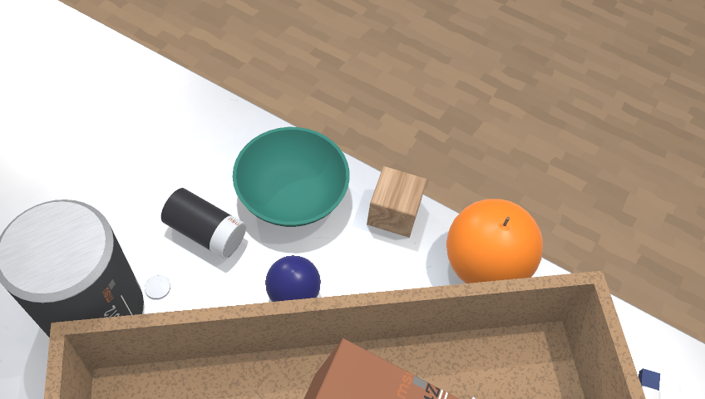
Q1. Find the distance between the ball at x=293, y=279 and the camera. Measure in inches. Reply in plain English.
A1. I'd estimate 20.5 inches.

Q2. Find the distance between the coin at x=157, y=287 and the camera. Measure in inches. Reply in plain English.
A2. I'd estimate 21.8 inches.

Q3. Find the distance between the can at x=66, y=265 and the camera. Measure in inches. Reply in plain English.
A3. I'd estimate 17.5 inches.

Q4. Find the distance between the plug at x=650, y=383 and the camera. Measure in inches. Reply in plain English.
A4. I'd estimate 20.7 inches.

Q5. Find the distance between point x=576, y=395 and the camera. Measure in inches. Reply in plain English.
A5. I'd estimate 20.8 inches.

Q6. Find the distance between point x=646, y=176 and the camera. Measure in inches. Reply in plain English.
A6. I'd estimate 54.4 inches.

